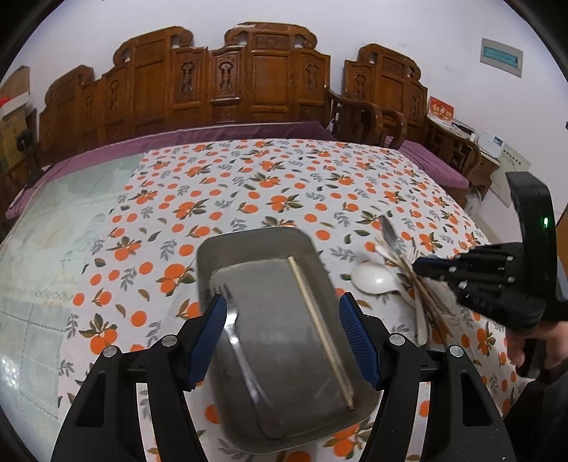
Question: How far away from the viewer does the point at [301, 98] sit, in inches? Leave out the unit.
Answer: 41.5

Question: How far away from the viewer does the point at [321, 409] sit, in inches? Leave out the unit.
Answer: 6.2

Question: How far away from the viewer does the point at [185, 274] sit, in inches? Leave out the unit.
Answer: 9.9

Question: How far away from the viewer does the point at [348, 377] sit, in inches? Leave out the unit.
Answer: 7.0

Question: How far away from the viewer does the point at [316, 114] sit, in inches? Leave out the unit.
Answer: 43.8

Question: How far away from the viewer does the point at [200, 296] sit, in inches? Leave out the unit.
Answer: 7.2

